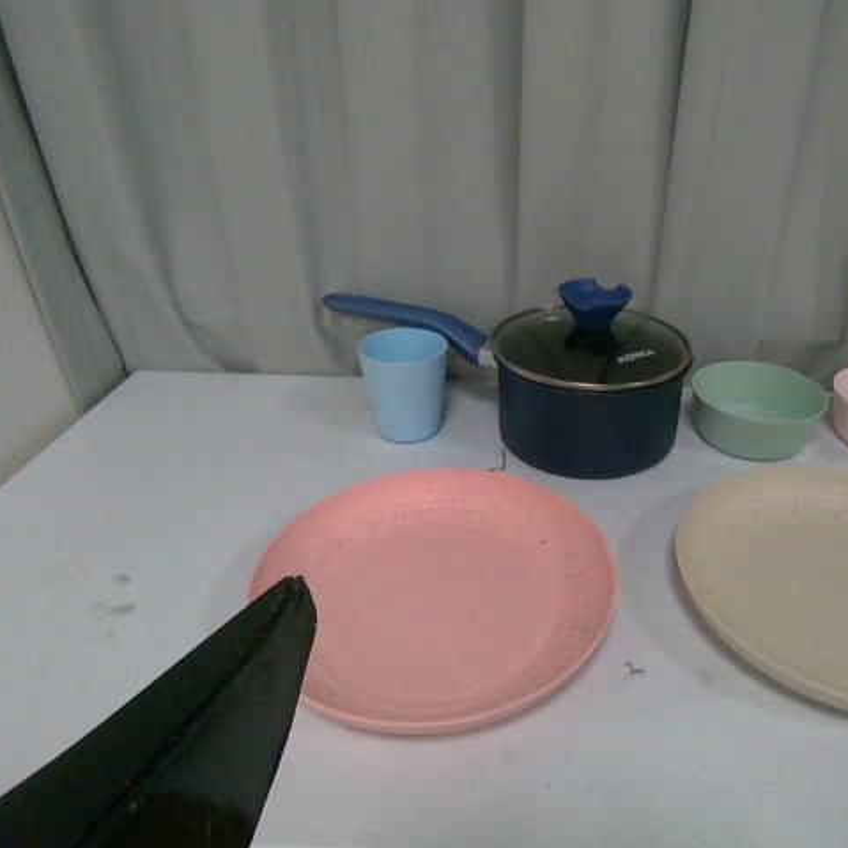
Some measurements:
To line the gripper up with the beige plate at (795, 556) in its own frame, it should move 18.3 centimetres right and 25.1 centimetres down.
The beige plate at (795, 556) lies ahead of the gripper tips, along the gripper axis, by 30.7 centimetres.
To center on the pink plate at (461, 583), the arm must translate left.
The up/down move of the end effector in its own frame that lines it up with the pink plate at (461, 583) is 24.9 centimetres down.
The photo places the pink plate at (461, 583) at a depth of 46.8 centimetres.
